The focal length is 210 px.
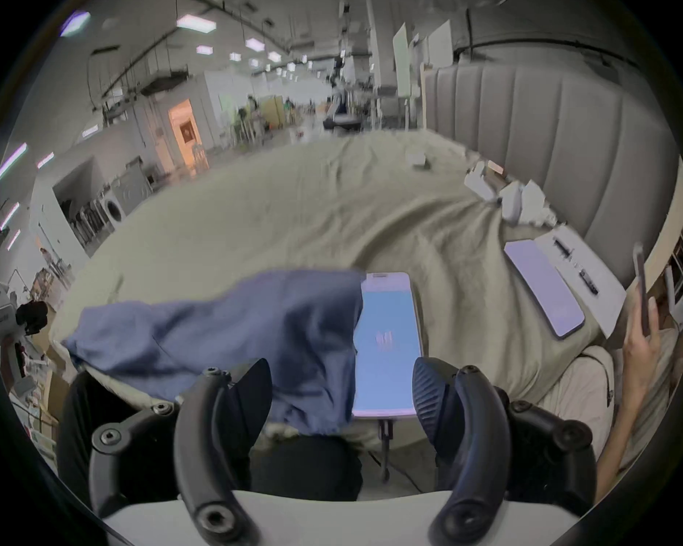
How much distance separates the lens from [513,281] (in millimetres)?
208

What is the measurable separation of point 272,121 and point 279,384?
7495mm

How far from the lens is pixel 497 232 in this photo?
0.274 m

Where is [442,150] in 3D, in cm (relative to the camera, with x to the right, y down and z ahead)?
(35.1, -42.5, 58.0)

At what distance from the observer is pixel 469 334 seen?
0.182m

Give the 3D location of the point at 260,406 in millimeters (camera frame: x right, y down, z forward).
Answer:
(-47, 77, 98)

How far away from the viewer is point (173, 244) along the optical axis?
396mm

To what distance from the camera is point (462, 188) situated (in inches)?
15.07

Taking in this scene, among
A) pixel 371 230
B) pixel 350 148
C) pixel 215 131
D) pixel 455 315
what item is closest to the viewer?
pixel 455 315

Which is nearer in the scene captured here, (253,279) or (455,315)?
(455,315)

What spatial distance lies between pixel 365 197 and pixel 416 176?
16.2cm

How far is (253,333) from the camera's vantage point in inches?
7.21

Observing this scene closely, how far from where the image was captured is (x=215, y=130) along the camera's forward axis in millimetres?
4810

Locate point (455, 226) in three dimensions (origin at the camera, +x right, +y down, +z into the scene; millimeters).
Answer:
(185, -76, 299)

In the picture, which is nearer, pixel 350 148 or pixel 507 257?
pixel 507 257

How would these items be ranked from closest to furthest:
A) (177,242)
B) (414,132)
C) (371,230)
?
(371,230)
(177,242)
(414,132)

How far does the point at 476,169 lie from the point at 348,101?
4131 mm

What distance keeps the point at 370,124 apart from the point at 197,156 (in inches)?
201.24

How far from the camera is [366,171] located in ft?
1.599

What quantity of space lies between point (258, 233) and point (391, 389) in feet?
1.073

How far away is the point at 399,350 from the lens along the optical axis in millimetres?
180

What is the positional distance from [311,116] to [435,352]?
7262mm

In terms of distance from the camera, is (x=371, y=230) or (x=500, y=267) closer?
(x=500, y=267)
